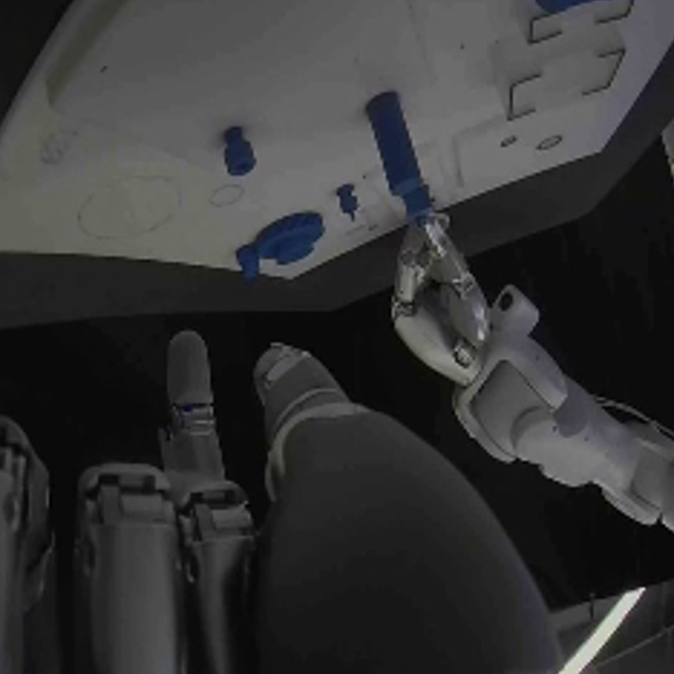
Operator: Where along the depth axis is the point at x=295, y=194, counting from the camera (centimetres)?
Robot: 28 cm
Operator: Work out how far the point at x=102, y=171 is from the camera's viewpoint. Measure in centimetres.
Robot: 16 cm
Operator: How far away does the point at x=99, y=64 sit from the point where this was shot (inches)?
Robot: 4 in
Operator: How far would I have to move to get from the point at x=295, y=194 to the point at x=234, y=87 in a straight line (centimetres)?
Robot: 14 cm
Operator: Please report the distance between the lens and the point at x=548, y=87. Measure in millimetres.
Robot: 191 mm
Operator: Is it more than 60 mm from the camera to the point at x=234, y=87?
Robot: Yes
